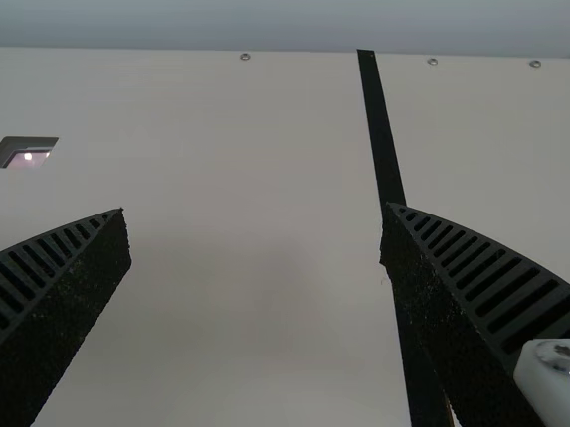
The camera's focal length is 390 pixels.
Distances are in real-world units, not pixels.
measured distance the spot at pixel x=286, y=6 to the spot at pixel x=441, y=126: 28.5 centimeters
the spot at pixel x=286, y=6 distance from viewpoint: 55.9 centimeters
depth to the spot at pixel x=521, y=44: 59.6 centimeters
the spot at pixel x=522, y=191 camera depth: 39.0 centimeters
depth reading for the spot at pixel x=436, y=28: 58.0 centimeters
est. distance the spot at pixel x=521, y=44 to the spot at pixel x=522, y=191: 33.6 centimeters
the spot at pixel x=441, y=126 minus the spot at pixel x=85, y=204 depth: 8.1 centimeters
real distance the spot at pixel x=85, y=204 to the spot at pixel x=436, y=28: 53.4 centimeters
